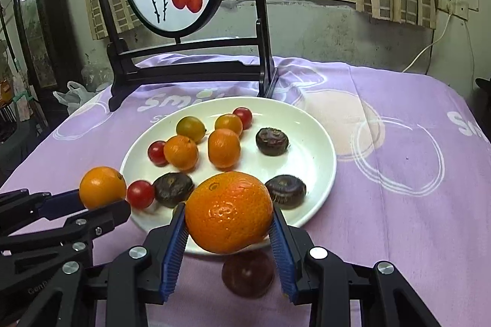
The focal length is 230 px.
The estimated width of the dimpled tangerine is 0.04 m.
